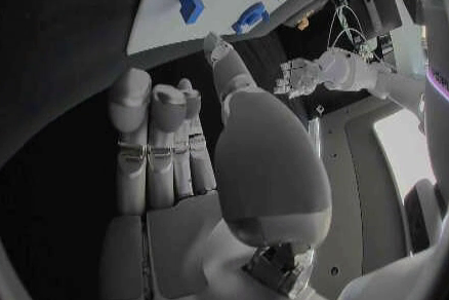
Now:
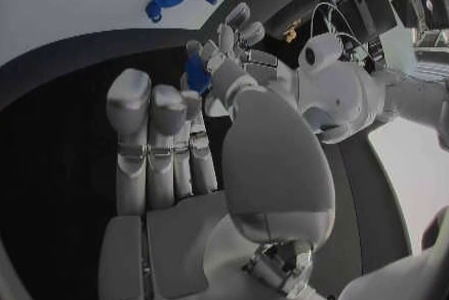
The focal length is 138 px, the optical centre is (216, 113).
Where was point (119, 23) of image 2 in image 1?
[215, 31]
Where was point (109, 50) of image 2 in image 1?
[197, 47]
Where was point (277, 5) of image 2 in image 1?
[297, 8]
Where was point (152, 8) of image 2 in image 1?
[237, 25]
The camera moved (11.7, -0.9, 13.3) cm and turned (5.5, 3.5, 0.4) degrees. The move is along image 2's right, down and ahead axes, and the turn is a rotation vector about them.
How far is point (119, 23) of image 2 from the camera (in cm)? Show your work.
In image 1: (215, 31)
Lens distortion: too large to triangulate
Depth by eye ≈ 15.0 cm
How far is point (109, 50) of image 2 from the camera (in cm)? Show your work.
In image 1: (197, 47)
Lens distortion: too large to triangulate
Depth by eye ≈ 18.5 cm
